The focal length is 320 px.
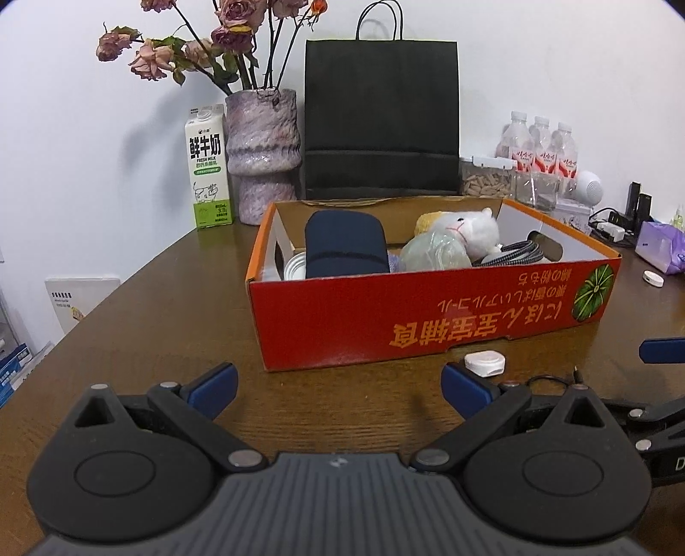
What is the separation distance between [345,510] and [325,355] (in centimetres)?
16.4

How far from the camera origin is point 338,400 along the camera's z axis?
0.190 meters

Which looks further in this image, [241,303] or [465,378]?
[241,303]

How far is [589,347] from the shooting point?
0.693 ft

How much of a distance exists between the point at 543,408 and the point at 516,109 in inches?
26.21

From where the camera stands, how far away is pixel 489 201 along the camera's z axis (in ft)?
1.336

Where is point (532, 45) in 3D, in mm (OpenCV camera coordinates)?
(407, -511, 435)

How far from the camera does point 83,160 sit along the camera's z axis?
59.6cm

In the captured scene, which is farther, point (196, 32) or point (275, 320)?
point (196, 32)

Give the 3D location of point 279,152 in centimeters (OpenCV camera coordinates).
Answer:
(-9.9, -22.0, 48.7)

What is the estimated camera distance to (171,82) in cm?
52.1

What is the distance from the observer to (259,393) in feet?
0.642

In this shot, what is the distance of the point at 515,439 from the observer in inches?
2.34

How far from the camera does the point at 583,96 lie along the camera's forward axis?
466 mm

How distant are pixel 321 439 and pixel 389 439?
0.123 ft

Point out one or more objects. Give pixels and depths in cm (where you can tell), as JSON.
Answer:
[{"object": "red cardboard box", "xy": [428, 317], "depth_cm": 20.3}, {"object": "purple tissue pack", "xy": [662, 246]}, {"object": "milk carton", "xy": [208, 169], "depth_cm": 51.7}, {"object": "white plush toy", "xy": [475, 229], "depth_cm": 28.3}, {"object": "black paper bag", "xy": [381, 120], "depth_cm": 46.0}, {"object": "navy case", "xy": [345, 248], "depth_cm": 25.8}]

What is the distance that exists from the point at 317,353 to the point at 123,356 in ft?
0.559

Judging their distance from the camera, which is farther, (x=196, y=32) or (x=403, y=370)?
(x=196, y=32)
